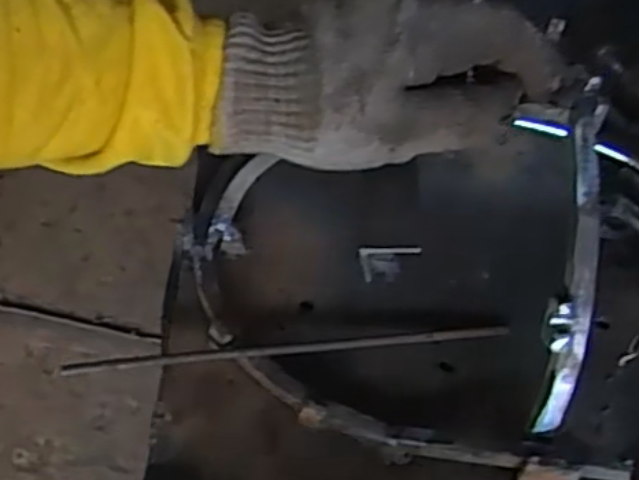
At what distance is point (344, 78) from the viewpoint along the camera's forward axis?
1.108ft

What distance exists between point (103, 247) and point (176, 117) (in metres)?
1.209

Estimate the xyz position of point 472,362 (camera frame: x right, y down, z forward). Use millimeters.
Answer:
(79, 63, 430)

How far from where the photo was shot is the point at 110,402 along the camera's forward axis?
1302 millimetres

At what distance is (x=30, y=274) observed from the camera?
144.9cm

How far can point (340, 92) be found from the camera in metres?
0.339

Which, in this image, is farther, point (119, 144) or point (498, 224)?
point (498, 224)

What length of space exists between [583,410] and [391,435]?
107 mm

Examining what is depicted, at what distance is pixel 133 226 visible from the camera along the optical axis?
1516 mm

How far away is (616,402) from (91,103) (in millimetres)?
294

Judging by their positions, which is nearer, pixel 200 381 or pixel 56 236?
pixel 200 381

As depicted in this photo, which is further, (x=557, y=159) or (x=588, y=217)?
(x=557, y=159)

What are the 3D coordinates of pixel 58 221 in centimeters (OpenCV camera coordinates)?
(-48.3, -3.4, 152.6)

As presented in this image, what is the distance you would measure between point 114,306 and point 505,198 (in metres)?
1.023

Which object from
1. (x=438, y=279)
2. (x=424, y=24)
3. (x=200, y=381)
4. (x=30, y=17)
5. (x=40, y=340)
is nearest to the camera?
(x=30, y=17)

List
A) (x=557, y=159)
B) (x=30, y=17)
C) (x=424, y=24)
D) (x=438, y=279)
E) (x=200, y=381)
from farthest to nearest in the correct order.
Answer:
(x=557, y=159) → (x=438, y=279) → (x=200, y=381) → (x=424, y=24) → (x=30, y=17)

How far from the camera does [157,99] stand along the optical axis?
1.080 feet

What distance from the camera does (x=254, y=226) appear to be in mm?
459

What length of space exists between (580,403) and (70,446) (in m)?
1.018

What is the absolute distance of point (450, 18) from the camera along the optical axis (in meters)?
0.346

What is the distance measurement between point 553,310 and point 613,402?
10.6 centimetres

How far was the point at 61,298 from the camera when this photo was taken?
4.677 ft

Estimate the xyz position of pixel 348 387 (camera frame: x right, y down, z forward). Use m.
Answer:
(0.015, 0.073, 0.411)
